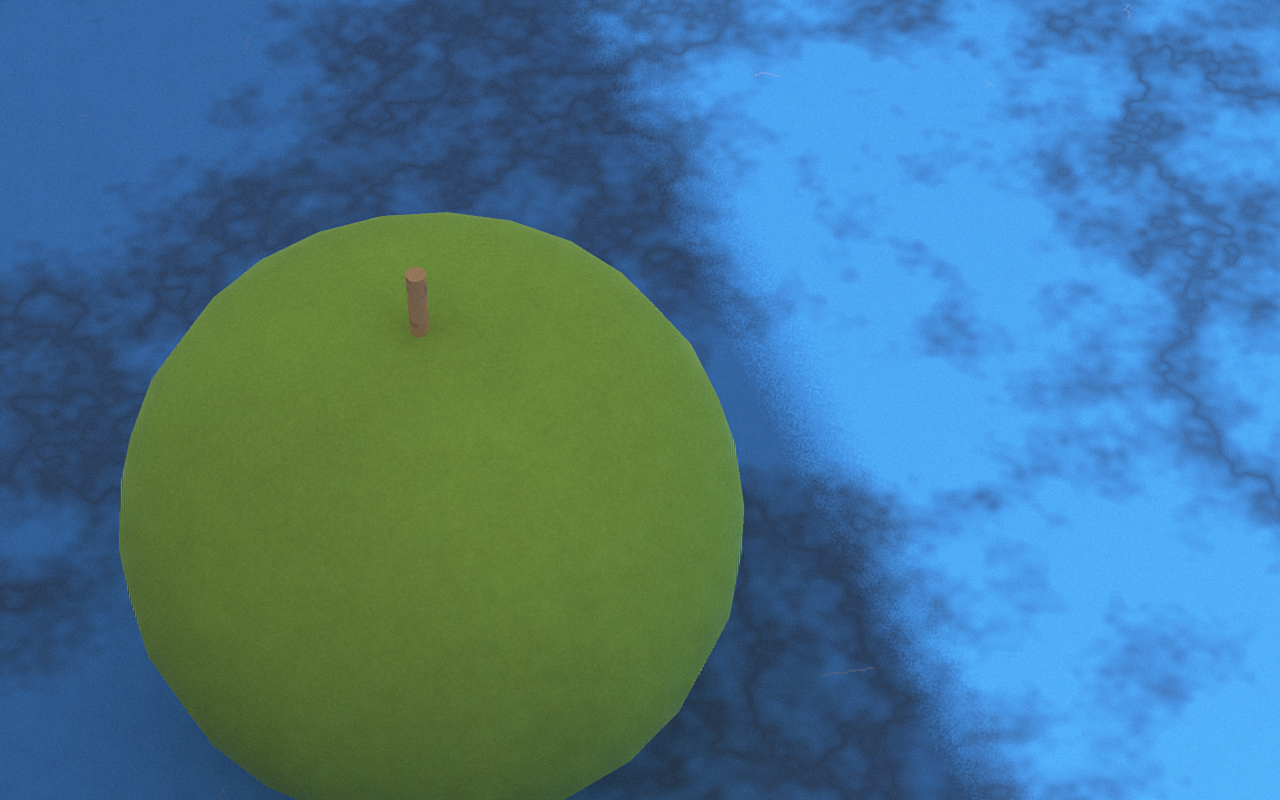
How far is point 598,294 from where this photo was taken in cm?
38.5

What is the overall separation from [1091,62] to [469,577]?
19.9 cm

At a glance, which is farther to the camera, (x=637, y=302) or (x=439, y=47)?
(x=439, y=47)

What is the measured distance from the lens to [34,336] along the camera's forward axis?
473mm

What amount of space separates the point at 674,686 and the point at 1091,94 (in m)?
0.169

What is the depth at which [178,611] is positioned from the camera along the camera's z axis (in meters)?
0.376

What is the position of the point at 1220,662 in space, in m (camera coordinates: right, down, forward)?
(0.084, 0.038, 0.435)

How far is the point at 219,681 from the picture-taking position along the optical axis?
0.376 metres

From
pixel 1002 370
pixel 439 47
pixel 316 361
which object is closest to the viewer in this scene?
pixel 316 361

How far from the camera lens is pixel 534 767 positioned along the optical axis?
0.378 m

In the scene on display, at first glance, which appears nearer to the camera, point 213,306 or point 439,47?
point 213,306

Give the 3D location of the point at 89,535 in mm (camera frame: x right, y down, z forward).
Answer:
(-82, 20, 448)

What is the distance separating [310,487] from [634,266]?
0.428 feet

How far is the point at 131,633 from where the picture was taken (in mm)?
437

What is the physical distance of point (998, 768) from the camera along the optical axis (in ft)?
1.387

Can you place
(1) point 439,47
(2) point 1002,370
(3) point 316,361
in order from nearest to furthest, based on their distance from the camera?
(3) point 316,361
(2) point 1002,370
(1) point 439,47

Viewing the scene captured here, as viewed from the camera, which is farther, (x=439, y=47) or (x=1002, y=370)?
(x=439, y=47)

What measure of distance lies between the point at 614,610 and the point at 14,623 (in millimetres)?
111

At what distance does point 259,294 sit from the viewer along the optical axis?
38.4cm

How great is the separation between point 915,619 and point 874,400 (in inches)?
1.66

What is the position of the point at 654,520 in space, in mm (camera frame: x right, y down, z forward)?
(2, 15, 373)

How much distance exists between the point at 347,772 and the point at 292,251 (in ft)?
0.224

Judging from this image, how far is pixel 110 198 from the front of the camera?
0.493 meters
